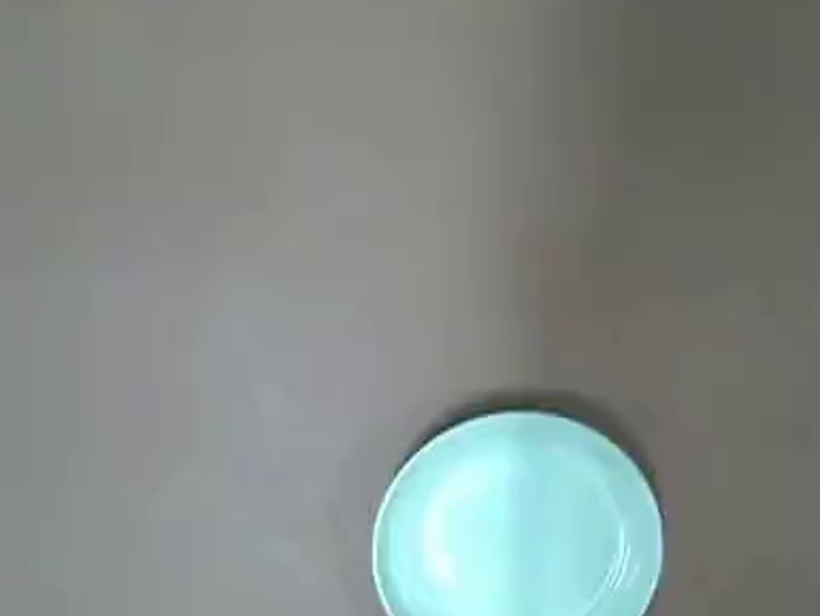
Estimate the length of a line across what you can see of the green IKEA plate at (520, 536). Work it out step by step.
Real size ≈ 20.0 cm
Edge pixels: (373, 548), (661, 548)
Size in pixels = 661 - 373 = 288 px
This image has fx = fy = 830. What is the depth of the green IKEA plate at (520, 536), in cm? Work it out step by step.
Depth = focal length · real size / size in pixels = 830 · 20.0 / 288 = 57.6 cm
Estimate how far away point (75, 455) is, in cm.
56.8
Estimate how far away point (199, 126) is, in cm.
52.6
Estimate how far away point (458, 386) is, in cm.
56.7
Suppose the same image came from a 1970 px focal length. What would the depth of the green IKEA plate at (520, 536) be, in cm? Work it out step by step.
Depth = focal length · real size / size in pixels = 1970 · 20.0 / 288 = 136.8 cm
